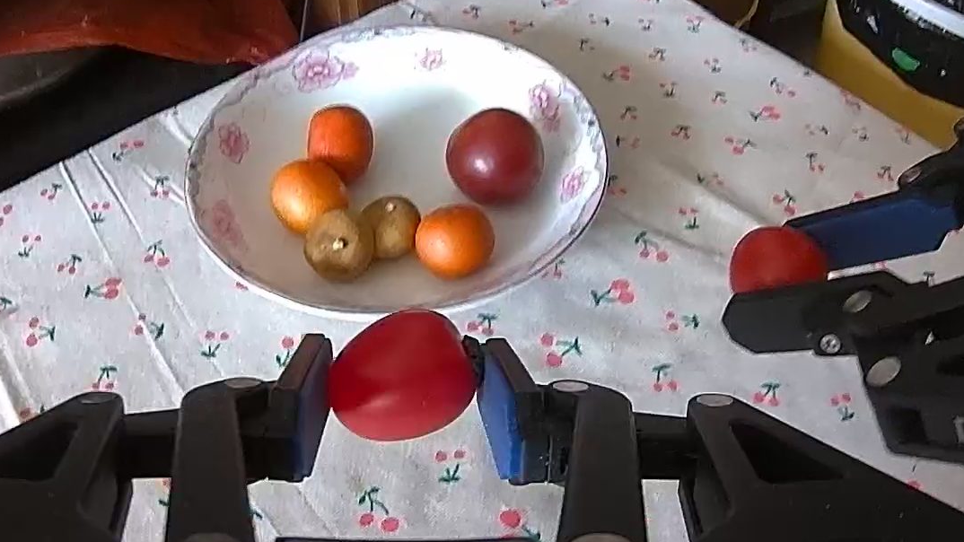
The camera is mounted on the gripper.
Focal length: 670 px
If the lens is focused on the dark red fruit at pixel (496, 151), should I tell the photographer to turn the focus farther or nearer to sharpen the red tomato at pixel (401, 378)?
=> nearer
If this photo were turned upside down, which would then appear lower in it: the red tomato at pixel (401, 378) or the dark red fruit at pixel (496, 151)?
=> the dark red fruit
